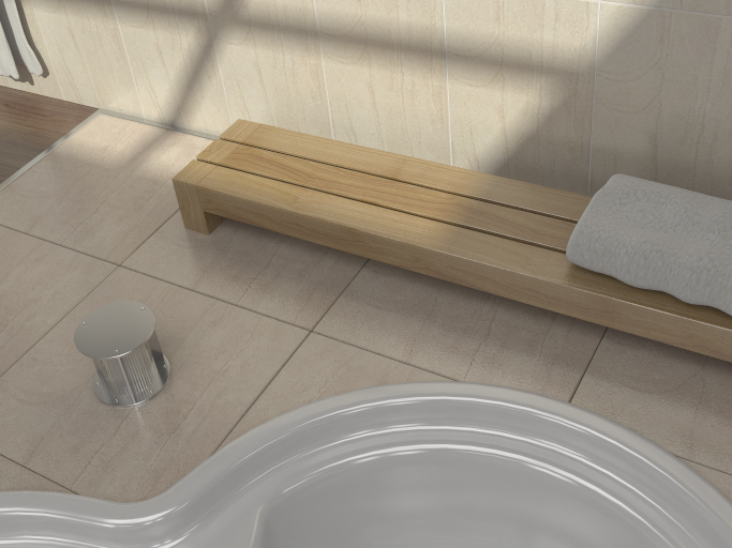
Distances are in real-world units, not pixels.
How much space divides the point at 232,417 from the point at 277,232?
1.73ft

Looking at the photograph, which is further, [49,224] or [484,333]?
[49,224]

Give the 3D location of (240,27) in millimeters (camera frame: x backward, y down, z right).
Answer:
(-2140, -566, -287)

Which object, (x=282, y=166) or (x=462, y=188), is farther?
(x=282, y=166)

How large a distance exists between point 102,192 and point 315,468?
99cm

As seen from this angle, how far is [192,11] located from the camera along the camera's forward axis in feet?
7.16

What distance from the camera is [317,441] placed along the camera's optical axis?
5.53ft

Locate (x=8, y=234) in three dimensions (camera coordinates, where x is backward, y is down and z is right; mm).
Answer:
(-2184, -91, -842)

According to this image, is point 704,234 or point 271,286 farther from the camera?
point 271,286

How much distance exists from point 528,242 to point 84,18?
1.34m

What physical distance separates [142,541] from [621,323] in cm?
88

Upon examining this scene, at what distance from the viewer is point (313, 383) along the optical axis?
174 centimetres

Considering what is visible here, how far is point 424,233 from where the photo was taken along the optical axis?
1.82 meters

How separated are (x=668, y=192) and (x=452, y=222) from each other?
0.39 meters

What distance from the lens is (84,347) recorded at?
5.51 ft

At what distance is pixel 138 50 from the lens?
2.36 m

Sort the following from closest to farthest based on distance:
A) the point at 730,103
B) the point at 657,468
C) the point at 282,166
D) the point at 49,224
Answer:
the point at 657,468, the point at 730,103, the point at 282,166, the point at 49,224

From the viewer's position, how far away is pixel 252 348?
1.83m

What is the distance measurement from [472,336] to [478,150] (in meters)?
0.45

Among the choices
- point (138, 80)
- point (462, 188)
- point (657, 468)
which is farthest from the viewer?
point (138, 80)

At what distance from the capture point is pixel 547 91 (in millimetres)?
1856

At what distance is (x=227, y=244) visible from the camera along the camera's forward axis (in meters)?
2.08

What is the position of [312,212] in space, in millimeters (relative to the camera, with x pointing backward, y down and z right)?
(-1904, -124, -108)
